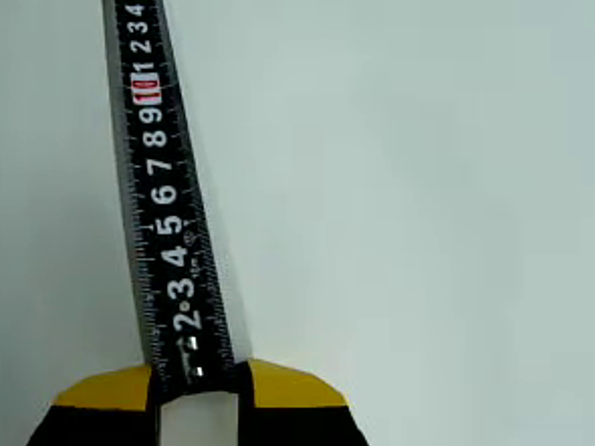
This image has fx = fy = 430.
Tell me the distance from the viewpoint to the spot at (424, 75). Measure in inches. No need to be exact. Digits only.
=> 7
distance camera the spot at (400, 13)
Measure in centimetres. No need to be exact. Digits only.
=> 18
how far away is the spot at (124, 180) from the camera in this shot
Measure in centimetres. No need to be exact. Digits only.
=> 13
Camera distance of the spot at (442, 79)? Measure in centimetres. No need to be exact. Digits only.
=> 17
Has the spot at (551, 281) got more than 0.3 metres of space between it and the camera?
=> No.
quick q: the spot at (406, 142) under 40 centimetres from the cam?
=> Yes.
